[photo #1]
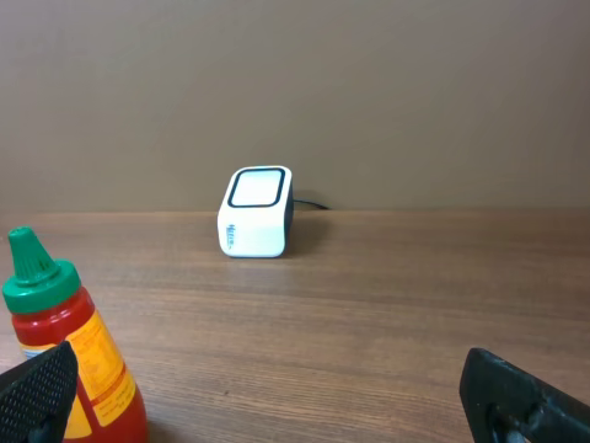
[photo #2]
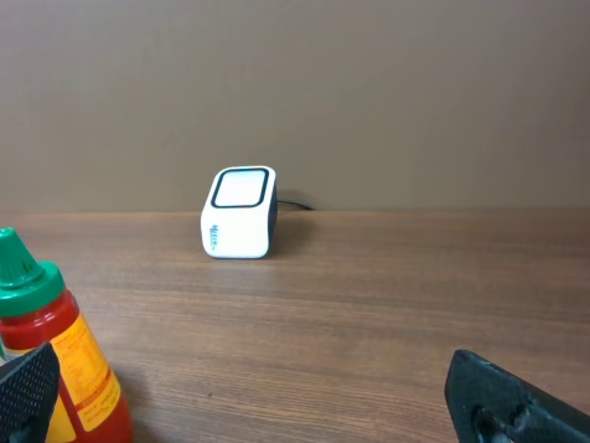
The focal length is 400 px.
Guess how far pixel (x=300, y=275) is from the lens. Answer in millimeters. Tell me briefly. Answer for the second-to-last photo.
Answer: I'd estimate 472 millimetres.
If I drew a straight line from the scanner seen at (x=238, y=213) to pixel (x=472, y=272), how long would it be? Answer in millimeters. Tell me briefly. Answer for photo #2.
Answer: About 276 millimetres apart.
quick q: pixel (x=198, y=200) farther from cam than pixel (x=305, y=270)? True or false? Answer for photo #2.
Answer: true
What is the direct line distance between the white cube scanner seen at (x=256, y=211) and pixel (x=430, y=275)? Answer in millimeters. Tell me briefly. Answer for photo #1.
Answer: I get 220 millimetres.
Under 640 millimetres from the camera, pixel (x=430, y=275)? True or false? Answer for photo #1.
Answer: true
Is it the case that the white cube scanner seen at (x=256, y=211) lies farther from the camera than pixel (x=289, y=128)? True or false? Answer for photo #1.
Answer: false
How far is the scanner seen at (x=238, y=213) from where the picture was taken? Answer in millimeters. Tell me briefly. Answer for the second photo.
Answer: Roughly 505 millimetres from the viewpoint.
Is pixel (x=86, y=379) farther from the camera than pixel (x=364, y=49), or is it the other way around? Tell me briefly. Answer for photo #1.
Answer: Looks like pixel (x=364, y=49).
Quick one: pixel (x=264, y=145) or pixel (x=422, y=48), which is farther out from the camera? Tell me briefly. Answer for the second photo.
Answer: Pixel (x=264, y=145).
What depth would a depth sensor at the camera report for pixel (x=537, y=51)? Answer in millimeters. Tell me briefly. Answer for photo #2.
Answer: It's about 509 millimetres away.
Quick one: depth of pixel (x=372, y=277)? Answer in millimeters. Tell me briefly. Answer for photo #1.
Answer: That's 457 millimetres.
